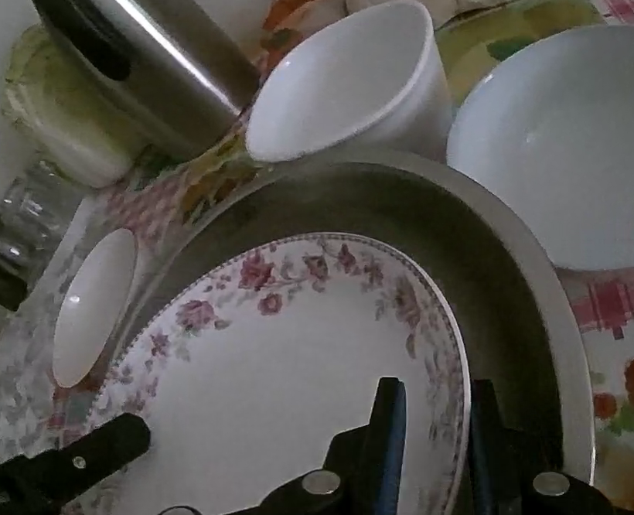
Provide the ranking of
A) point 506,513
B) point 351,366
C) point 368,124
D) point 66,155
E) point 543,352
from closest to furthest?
point 506,513 < point 543,352 < point 351,366 < point 368,124 < point 66,155

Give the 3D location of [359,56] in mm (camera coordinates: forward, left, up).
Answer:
(253, -20, 114)

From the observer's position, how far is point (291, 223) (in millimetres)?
210

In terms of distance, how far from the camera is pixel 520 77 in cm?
17.4

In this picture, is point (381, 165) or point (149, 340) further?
point (149, 340)

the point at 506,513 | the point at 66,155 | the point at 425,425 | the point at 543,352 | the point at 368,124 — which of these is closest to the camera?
the point at 506,513

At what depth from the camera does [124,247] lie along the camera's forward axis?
31.1cm

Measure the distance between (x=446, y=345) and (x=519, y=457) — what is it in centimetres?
4.7

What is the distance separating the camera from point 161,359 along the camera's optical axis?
21.6 cm

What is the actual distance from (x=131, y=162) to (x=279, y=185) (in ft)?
1.25

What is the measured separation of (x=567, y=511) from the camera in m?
0.06

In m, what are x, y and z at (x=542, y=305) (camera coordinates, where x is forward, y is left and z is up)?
(0.112, -0.057, -0.012)

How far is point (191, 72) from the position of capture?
394 millimetres

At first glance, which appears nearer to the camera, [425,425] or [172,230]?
[425,425]

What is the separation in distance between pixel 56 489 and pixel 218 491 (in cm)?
6.7

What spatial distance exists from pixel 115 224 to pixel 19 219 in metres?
0.18

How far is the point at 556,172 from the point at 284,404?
0.453 feet

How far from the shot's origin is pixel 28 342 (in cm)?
53.4

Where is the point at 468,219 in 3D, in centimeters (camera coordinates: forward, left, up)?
(14.2, -4.7, 1.2)

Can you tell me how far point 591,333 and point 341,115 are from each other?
158mm

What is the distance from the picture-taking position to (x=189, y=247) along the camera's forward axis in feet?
0.79

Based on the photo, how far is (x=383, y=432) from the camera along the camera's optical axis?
97 mm

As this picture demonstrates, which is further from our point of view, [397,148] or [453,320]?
[397,148]
